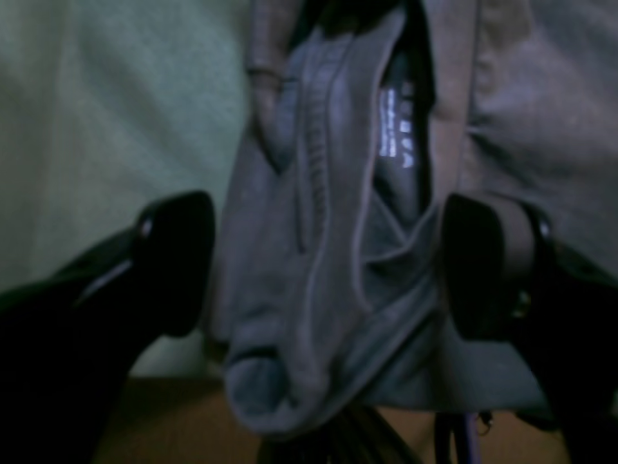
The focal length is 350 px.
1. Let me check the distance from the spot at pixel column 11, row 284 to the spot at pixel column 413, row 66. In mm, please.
Roughly 176 mm in a straight line.
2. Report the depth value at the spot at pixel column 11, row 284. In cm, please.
Its depth is about 14.4 cm.
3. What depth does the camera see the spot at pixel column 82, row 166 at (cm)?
Roughly 15.2 cm from the viewpoint.
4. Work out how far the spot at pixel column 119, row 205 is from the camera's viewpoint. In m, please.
Close to 0.154 m.
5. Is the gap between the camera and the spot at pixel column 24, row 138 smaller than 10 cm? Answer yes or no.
No.
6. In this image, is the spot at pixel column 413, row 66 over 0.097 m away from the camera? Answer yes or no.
Yes.
